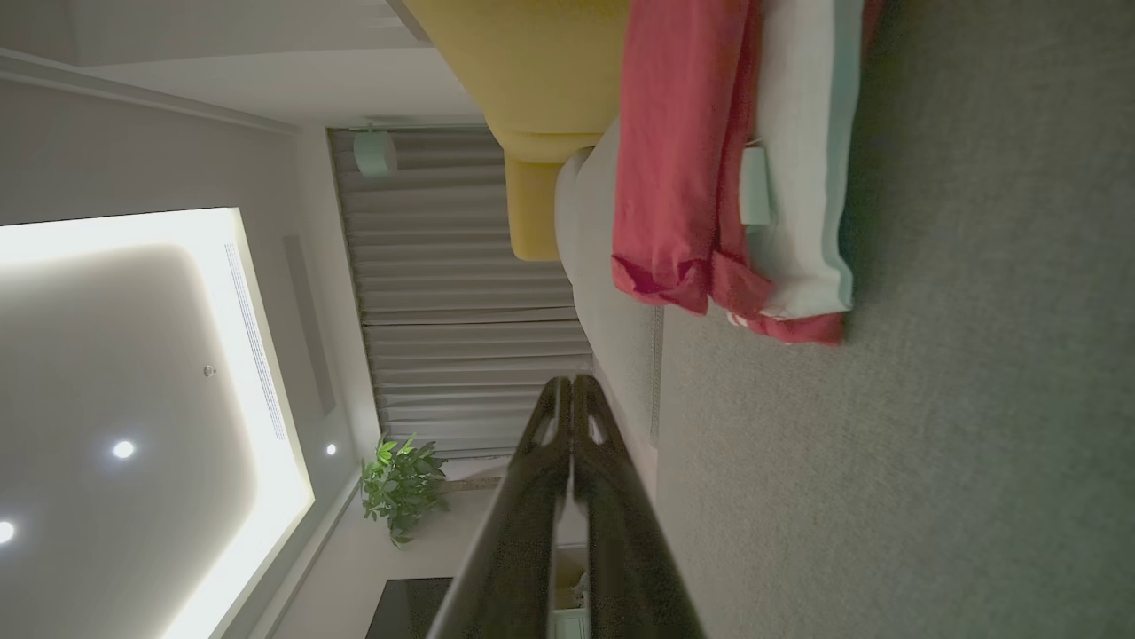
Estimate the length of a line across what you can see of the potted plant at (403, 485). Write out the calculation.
True span: about 71.9 cm
Edge pixels: (401, 447), (408, 540)
Span in the image = sqrt((408 - 401)^2 + (540 - 447)^2) = 93 px
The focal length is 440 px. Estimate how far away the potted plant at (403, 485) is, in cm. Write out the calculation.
Distance from the camera = focal length * true span / span in the image = 440 * 71.9 / 93 = 340.2 cm
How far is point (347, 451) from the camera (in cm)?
408.7
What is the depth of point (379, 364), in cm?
395.7
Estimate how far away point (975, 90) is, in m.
0.106
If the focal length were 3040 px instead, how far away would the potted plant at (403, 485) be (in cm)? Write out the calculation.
Distance from the camera = focal length * true span / span in the image = 3040 * 71.9 / 93 = 2350.3 cm
